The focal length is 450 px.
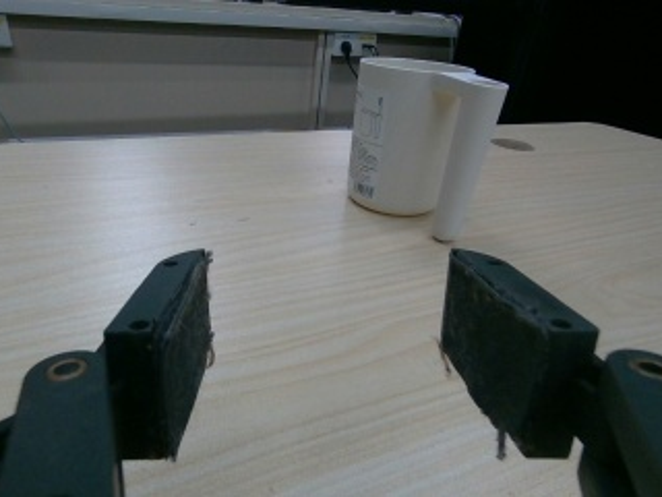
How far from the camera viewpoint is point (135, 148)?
1.342ft

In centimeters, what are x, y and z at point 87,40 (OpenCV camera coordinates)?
(-71.9, -61.7, 126.4)

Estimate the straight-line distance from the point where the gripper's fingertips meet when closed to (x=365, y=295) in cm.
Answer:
12.6

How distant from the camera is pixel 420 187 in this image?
0.310 meters

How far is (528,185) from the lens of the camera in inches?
16.65

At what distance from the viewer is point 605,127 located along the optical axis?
68.7cm

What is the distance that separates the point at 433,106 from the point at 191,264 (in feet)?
0.749

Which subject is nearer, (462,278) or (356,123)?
(462,278)

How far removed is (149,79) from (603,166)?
133.3cm

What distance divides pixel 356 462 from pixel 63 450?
12.1 centimetres

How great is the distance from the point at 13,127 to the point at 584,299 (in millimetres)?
1565

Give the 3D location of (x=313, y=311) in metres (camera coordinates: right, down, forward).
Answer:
(-0.009, 0.031, 0.220)

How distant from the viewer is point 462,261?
9.9 centimetres

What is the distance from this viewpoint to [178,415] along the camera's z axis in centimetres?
7.5

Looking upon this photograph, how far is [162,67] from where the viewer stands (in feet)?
4.579

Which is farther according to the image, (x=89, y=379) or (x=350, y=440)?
(x=350, y=440)

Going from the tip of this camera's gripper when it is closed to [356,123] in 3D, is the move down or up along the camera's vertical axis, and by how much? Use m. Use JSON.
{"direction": "up", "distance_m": 0.094}

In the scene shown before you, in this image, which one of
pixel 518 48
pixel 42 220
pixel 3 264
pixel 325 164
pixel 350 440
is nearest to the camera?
pixel 350 440

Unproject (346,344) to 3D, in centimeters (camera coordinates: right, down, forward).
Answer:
(0.7, 4.3, 20.2)

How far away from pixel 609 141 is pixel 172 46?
125.7cm

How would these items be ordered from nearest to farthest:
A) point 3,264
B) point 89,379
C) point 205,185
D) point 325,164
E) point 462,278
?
point 89,379 < point 462,278 < point 3,264 < point 205,185 < point 325,164

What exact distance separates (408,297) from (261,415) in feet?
0.357

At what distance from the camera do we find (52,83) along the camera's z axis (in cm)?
128.0

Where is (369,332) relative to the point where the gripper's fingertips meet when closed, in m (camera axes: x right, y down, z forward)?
(0.018, 0.031, 0.097)

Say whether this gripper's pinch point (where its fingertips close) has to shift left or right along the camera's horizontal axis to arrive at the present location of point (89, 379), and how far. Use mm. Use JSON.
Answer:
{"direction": "left", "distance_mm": 33}

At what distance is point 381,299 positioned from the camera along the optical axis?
236 mm

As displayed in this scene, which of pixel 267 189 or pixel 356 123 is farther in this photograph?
pixel 267 189
